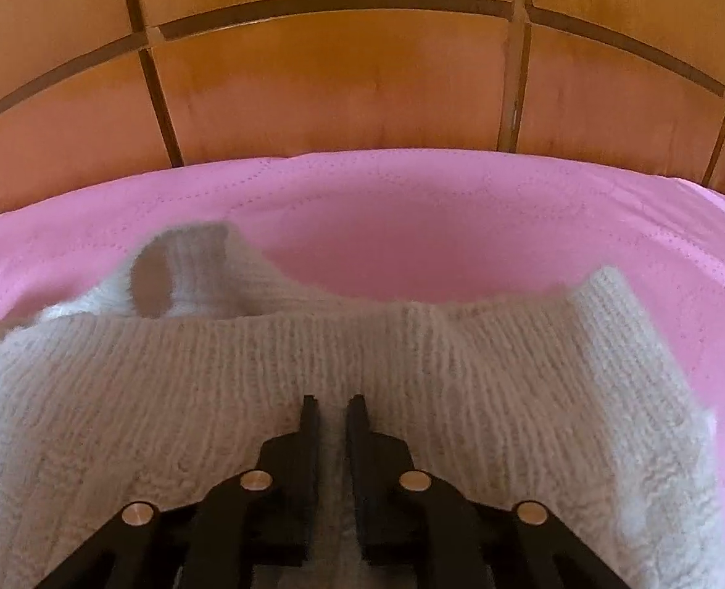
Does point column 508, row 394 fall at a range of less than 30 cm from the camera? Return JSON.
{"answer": true}
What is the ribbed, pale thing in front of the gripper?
It looks like a knitted garment, such as a sweater.
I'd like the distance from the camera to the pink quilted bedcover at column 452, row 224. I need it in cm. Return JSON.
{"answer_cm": 28.5}
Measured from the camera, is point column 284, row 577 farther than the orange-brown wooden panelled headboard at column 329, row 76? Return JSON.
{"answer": false}
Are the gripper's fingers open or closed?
They are nearly closed, with just a small gap between the tips.
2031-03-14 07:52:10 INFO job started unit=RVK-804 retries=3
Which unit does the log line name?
RVK-804
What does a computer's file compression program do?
It makes files take up less storage space.
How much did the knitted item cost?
I can't tell its price from the photo.
